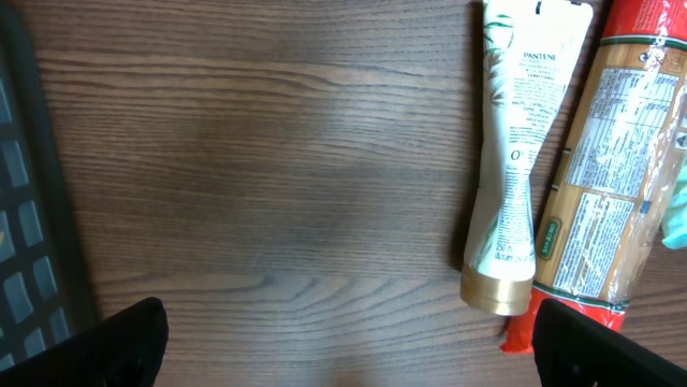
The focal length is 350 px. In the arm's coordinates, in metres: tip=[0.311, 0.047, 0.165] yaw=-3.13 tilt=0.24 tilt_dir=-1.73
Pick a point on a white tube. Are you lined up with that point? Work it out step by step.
White tube: pixel (535, 30)
Going straight down, the gripper lands at: (334, 189)
Offset right in the image ≈ 0.128 m
Offset up in the image ≈ 0.111 m
Image right, in the arm's axes = (cos(yaw), sin(yaw)) = (cos(-3.13), sin(-3.13)) = (-1.000, -0.012)
Image up, in the arm's axes = (-sin(yaw), cos(yaw)) = (0.012, -1.000)
Move = offset right · image right + offset up · image up = 0.128 · (-1.000, -0.012) + 0.111 · (0.012, -1.000) = (-0.127, -0.113) m
New position = tip + move = (0.311, 0.047) + (-0.127, -0.113) = (0.184, -0.066) m
Distance to move = √((-0.127)² + (-0.113)²) = 0.170 m
Lined up (within 0.02 m)? 0.170 ≥ 0.02, so no
